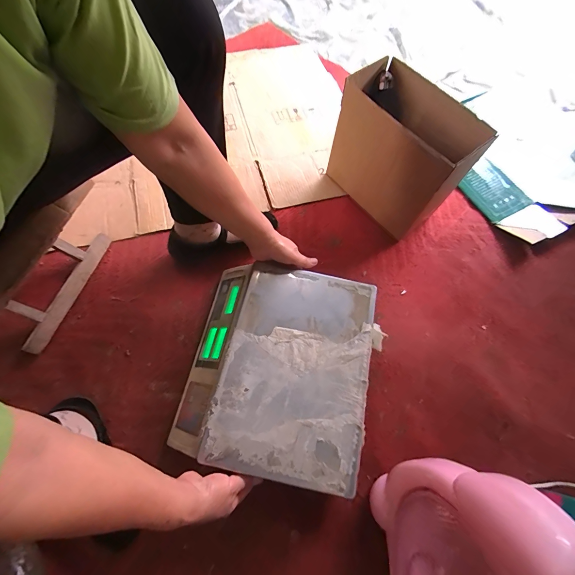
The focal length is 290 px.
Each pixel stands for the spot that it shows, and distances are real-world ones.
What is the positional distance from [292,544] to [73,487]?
0.372 meters

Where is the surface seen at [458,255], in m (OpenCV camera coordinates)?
(0.404, -0.076, 0.692)

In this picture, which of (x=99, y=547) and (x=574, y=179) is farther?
(x=574, y=179)

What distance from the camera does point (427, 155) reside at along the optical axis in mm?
521

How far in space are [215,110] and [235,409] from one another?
42.9 centimetres

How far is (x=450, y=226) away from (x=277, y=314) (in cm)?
51.3

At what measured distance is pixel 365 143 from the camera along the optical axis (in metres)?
0.620

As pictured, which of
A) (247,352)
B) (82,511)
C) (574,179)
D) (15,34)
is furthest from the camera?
(574,179)

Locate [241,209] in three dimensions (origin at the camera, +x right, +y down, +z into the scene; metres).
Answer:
(-0.068, -0.114, 0.428)

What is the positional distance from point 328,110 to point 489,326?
0.734 meters

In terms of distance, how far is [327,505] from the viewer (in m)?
0.493

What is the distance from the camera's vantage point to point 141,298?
610mm

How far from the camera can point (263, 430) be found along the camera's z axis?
16.91 inches

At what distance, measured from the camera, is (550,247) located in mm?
702

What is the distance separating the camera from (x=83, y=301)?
59.6 centimetres

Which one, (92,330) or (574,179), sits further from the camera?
(574,179)

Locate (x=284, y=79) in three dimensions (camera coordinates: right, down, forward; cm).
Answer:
(-0.8, -65.8, 92.9)

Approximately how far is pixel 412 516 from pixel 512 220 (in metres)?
0.711

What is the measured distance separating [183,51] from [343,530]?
2.395 ft

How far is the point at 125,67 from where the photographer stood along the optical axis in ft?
0.801

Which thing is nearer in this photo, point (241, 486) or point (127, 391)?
point (241, 486)

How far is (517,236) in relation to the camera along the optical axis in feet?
2.320

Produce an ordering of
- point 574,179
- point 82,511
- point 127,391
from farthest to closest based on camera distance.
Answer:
1. point 574,179
2. point 127,391
3. point 82,511
